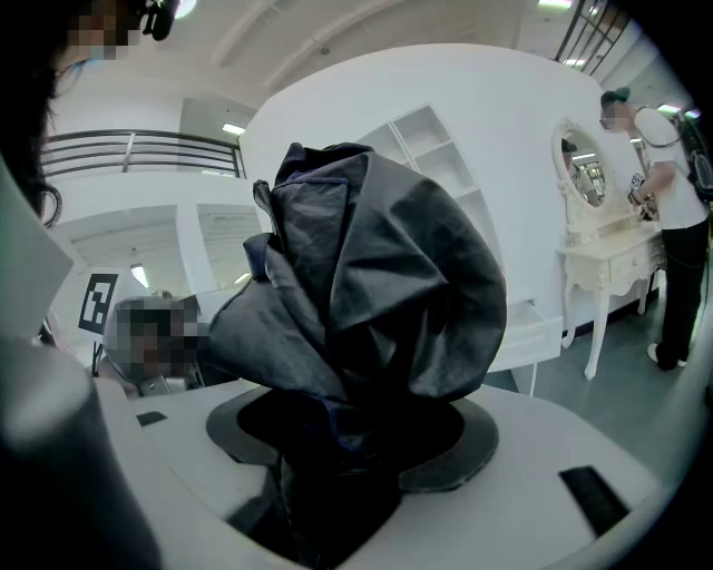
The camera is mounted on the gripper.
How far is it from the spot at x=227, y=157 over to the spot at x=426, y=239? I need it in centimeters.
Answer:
approx 312.7 centimeters
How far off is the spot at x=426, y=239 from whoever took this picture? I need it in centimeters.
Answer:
It's roughly 8.1 centimeters from the lens.
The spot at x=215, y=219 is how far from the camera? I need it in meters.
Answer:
That's 1.667 meters.
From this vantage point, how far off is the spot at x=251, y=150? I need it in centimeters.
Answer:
Roughly 170.2 centimeters.
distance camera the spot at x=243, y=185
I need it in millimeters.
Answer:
About 1776 millimeters.
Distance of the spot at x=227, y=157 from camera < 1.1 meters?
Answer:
No.
